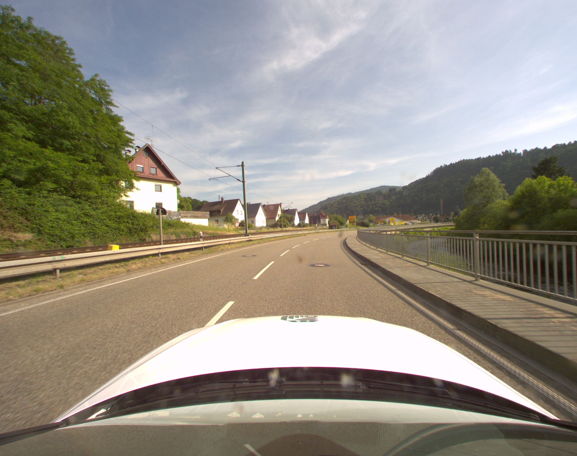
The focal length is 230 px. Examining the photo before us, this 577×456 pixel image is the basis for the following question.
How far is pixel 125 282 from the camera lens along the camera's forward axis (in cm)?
642

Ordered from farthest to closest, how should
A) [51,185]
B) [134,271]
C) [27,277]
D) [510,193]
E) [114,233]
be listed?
1. [510,193]
2. [114,233]
3. [51,185]
4. [134,271]
5. [27,277]

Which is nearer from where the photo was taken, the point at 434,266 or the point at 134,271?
the point at 434,266

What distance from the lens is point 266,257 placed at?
40.3 ft

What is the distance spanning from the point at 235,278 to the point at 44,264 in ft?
14.9

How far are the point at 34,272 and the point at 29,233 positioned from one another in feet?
31.2

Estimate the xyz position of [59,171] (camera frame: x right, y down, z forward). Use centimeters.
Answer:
(-1372, -338, 1414)

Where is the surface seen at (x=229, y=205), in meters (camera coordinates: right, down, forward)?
(-18.27, -6.93, 71.46)

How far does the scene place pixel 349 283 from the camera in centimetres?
625

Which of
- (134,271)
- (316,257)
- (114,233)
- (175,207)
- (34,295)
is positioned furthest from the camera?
(175,207)

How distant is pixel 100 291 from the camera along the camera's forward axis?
549 centimetres

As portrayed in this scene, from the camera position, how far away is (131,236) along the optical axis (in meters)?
17.8

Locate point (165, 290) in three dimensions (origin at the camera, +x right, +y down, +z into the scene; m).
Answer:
(-2.95, 1.50, 5.56)

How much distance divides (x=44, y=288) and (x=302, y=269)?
6.81m

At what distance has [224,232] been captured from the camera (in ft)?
105

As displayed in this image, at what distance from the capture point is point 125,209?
1873 cm

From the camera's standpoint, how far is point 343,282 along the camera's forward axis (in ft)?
20.7

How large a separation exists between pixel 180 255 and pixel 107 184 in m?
15.1

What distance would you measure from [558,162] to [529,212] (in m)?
26.8

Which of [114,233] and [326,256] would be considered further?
[114,233]

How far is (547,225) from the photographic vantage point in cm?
2300

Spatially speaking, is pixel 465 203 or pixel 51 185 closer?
pixel 51 185

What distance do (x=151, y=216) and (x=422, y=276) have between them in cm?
2132
